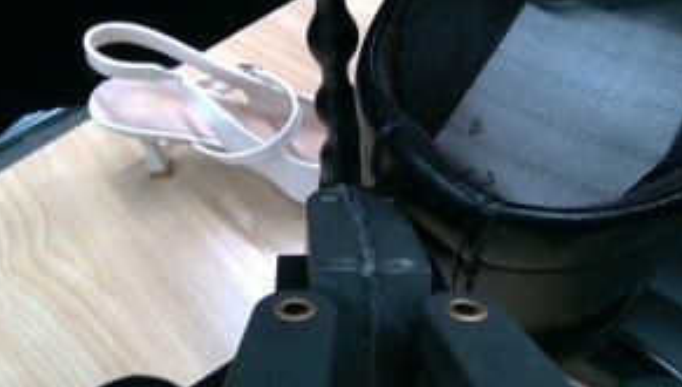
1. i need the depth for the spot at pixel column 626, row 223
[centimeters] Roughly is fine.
9 centimeters.
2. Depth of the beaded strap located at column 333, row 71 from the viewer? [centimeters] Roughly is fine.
It's roughly 16 centimeters from the lens.
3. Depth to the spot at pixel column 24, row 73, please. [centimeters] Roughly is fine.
Depth: 102 centimeters.
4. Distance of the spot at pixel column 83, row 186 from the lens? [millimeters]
The depth is 355 millimeters.
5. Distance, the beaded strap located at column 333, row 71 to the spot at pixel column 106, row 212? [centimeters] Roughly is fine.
Just about 24 centimeters.
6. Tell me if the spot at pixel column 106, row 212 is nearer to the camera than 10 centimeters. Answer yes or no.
No
